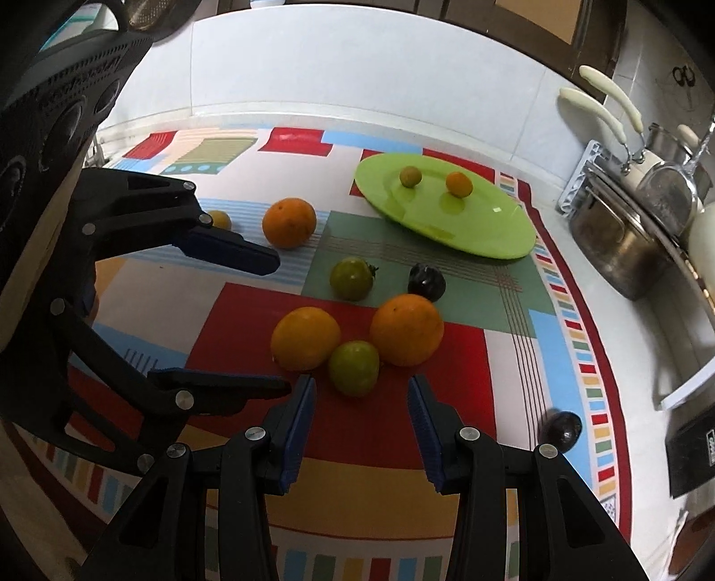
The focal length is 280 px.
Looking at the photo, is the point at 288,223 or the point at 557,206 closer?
the point at 288,223

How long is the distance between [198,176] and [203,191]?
0.161ft

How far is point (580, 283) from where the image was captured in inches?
10.33

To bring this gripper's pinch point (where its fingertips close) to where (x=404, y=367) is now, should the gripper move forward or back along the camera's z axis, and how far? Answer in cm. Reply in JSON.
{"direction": "forward", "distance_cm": 2.8}

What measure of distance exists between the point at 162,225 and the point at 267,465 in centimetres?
10.7

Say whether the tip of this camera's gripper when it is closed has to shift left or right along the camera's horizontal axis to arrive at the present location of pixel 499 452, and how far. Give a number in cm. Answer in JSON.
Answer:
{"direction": "right", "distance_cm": 3.9}

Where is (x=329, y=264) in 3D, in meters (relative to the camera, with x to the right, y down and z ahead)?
(-0.024, -0.032, 0.201)

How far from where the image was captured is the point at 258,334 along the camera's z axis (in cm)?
15.5

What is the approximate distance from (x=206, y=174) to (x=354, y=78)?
0.850ft

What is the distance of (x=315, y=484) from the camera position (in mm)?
109

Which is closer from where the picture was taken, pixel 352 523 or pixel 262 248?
pixel 352 523

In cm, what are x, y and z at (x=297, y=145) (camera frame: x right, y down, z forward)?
(-9.4, -23.9, 34.7)

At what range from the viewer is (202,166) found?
0.939 ft

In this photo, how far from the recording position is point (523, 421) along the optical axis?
0.472ft

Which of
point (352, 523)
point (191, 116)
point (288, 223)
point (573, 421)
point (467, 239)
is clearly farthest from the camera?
point (191, 116)

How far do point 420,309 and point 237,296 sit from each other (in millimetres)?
117

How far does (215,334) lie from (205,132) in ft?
1.368

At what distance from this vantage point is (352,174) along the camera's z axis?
0.307 m

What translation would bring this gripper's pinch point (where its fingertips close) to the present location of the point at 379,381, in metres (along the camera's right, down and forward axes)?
(0.008, 0.005, 0.020)

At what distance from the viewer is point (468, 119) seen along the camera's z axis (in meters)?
0.336

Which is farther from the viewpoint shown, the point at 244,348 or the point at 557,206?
the point at 557,206

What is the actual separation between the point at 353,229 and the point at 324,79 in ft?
0.975

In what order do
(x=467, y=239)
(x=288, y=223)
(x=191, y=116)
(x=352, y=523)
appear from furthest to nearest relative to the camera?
(x=191, y=116) → (x=467, y=239) → (x=288, y=223) → (x=352, y=523)

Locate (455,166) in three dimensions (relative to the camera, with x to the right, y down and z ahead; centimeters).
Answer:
(13.5, -20.4, 34.2)

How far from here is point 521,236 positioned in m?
0.257

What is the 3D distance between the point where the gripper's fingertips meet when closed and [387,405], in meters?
0.024

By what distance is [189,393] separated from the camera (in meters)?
0.078
